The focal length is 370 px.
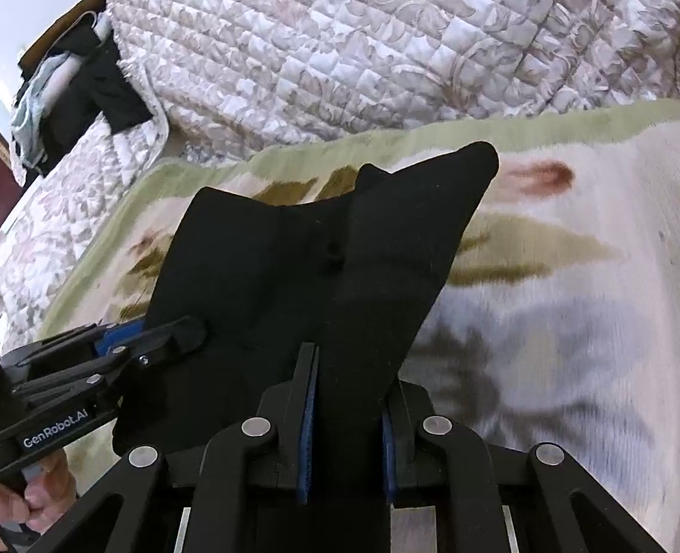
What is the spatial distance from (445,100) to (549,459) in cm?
39.5

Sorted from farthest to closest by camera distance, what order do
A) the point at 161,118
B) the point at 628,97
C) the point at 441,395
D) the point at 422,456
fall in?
the point at 161,118
the point at 628,97
the point at 441,395
the point at 422,456

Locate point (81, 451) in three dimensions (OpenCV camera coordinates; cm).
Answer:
(-28.2, 19.5, 29.8)

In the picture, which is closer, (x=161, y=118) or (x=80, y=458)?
(x=80, y=458)

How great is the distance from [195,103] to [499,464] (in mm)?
590

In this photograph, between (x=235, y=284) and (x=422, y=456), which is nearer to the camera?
(x=422, y=456)

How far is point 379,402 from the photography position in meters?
0.095

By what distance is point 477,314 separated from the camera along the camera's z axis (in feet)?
0.722

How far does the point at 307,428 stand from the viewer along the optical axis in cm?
8.1

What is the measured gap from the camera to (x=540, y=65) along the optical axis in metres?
0.299

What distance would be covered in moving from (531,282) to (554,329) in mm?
35

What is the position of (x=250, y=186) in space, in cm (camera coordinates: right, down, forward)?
(-11.1, -11.0, 43.8)

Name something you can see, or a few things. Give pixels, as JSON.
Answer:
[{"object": "pants", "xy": [333, 279]}]

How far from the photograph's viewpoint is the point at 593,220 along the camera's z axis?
214 mm

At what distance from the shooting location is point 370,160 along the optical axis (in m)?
0.382

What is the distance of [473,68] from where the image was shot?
1.073 ft

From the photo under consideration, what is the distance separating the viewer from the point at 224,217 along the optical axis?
0.665ft

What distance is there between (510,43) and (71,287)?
24.98 inches
